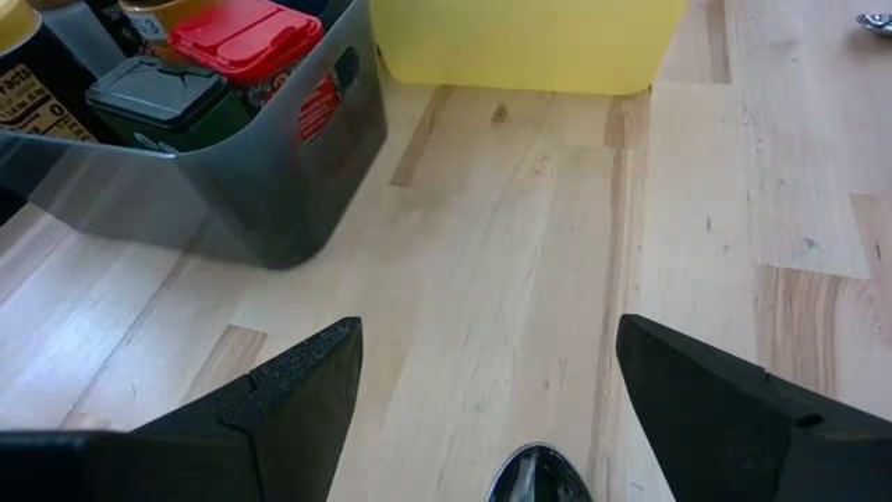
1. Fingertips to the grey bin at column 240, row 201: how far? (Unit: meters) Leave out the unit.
0.125
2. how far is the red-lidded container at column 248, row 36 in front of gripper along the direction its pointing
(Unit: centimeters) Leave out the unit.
10.8
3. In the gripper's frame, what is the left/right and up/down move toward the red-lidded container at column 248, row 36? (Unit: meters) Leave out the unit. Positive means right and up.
(-0.094, 0.077)
